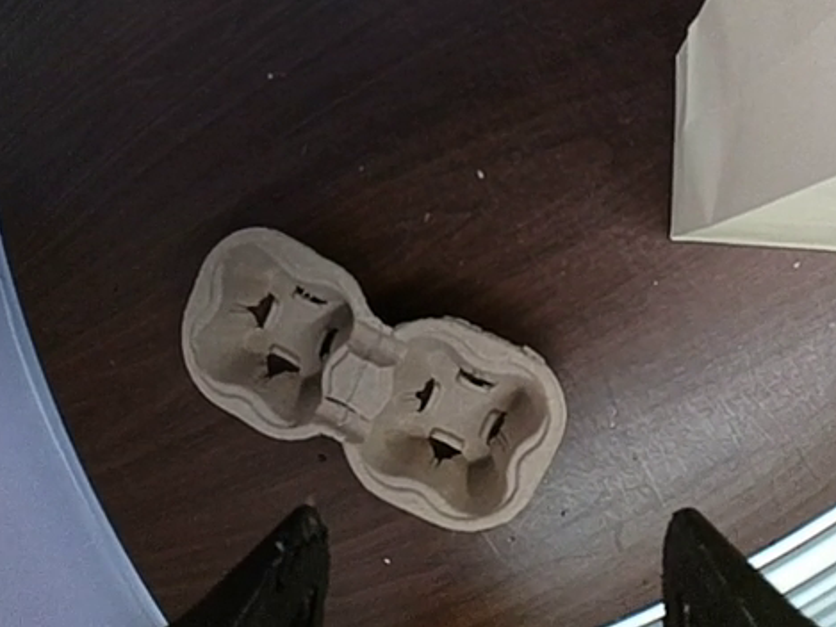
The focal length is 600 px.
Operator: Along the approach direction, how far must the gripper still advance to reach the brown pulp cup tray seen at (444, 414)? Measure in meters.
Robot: Roughly 0.198m ahead of the tips.
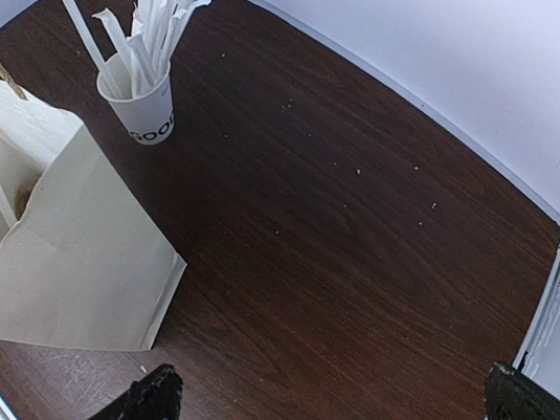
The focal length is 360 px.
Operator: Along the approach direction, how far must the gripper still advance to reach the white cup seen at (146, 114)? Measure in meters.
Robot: Roughly 0.309m ahead of the tips.
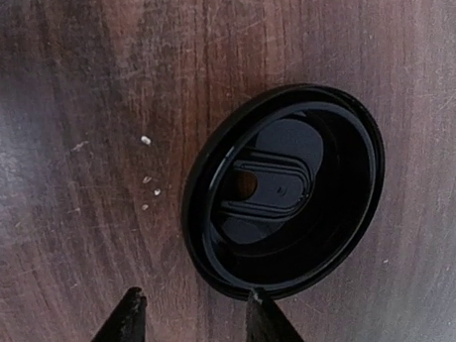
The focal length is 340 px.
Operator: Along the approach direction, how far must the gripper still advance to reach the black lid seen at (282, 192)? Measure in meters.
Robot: Roughly 0.049m ahead of the tips.
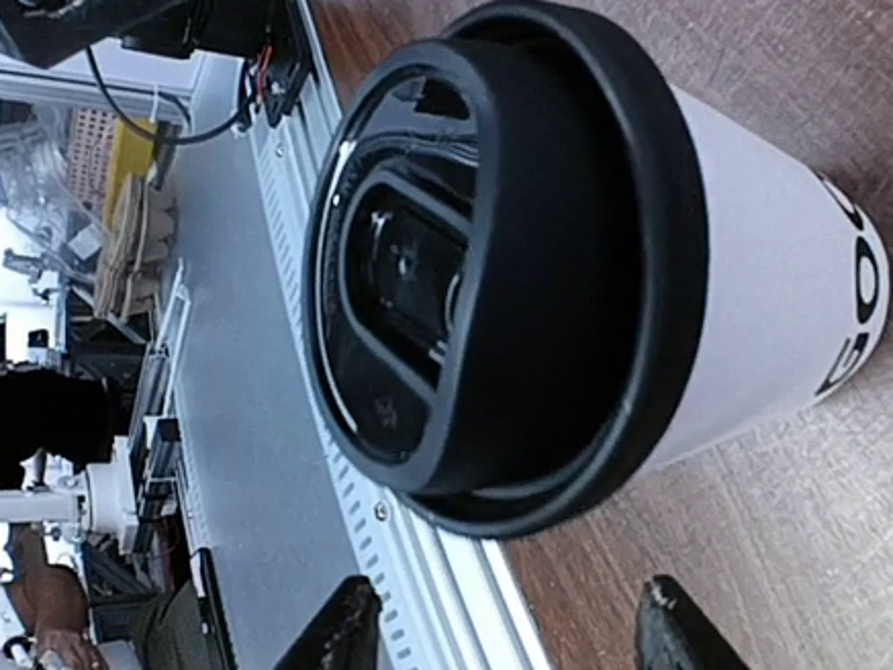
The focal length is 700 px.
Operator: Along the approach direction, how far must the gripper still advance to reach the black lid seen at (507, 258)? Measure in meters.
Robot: Roughly 0.006m ahead of the tips.
